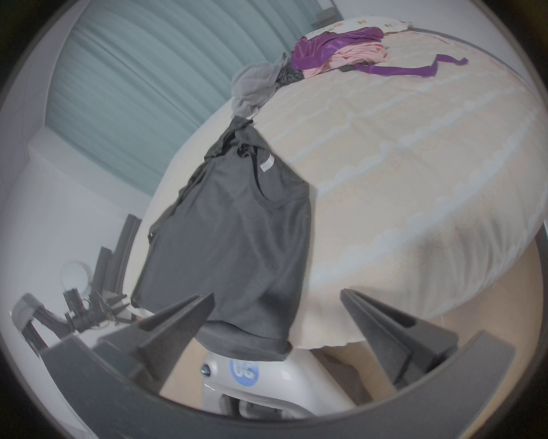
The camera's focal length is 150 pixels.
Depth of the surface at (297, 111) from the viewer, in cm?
~25.2 cm
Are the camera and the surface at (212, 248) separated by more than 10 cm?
yes
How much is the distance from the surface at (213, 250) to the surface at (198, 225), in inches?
~3.5 in
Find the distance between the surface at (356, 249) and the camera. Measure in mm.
~105 mm
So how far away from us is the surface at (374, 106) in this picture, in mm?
~151 mm
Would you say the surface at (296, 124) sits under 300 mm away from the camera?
yes
